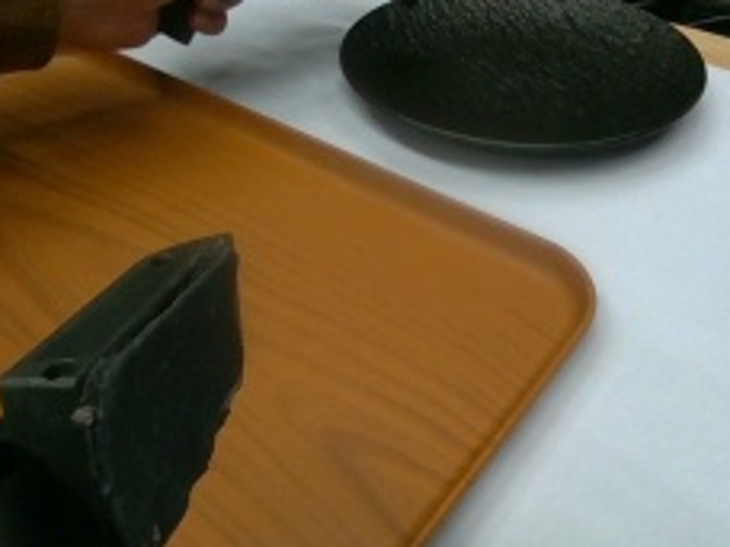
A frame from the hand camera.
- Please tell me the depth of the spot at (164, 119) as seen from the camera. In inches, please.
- about 15.2 inches
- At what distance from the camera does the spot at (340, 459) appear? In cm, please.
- about 22.8 centimetres
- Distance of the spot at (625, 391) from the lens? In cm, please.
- about 24.1 centimetres
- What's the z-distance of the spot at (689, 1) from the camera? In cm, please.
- about 153.0 centimetres
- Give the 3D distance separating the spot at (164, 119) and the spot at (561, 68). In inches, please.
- about 9.0 inches
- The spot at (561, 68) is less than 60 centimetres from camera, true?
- yes
